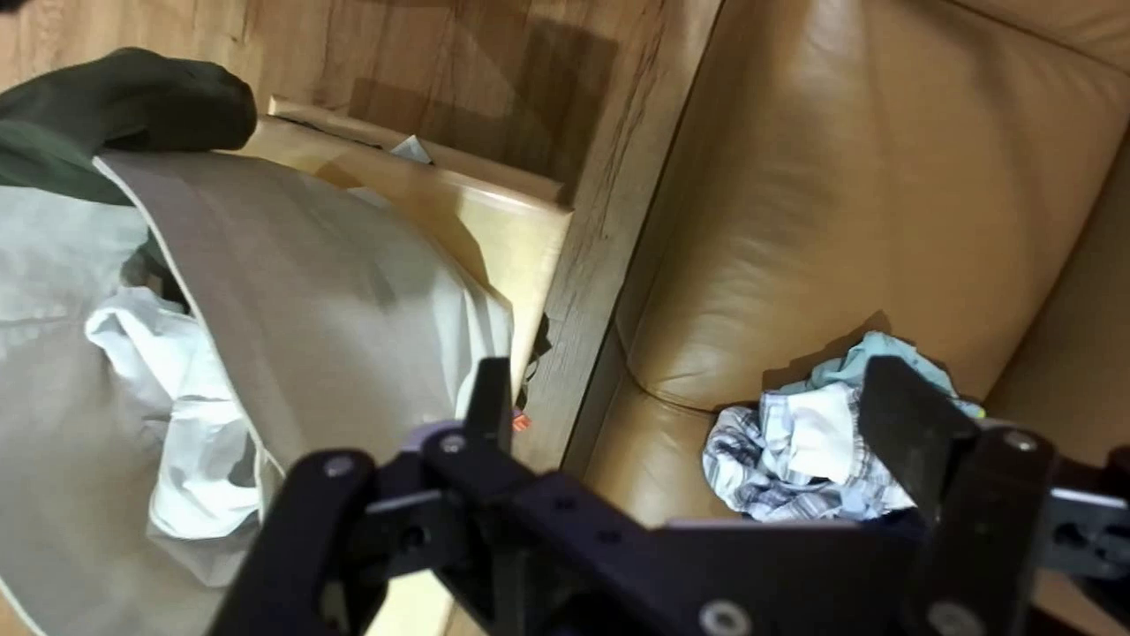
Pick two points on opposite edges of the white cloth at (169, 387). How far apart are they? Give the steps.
Real size ≈ 26.8 cm
Endpoints: (135, 287), (220, 536)
Size in pixels = √((220 − 135)² + (536 − 287)²) = 263 px
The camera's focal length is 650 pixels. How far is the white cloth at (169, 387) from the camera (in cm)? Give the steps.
Distance = focal length × real size / size in pixels = 650 × 26.8 / 263 = 66.2 cm
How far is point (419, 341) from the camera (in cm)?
71.9
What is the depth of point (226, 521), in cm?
59.7
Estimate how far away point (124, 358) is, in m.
0.649
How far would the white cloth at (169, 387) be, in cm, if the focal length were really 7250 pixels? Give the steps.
Distance = focal length × real size / size in pixels = 7250 × 26.8 / 263 = 738.8 cm
